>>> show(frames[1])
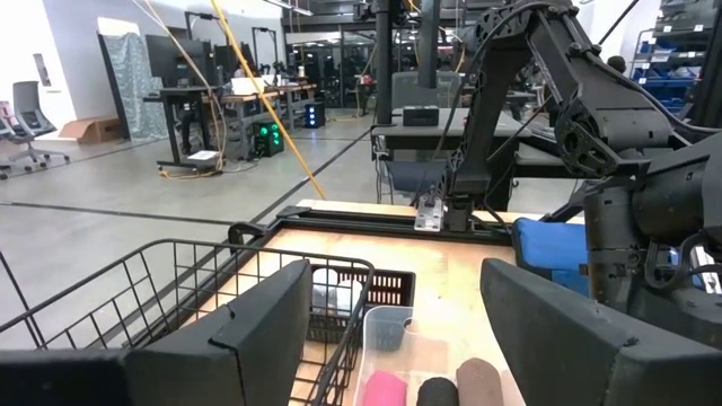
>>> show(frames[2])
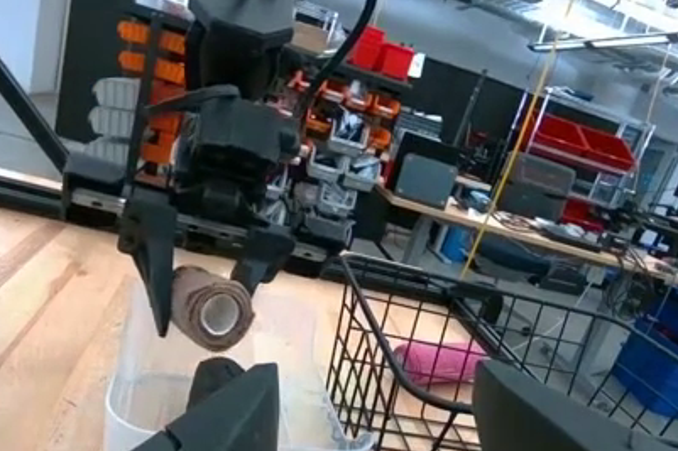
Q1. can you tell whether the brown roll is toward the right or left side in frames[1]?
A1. right

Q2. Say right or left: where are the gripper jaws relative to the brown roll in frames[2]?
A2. right

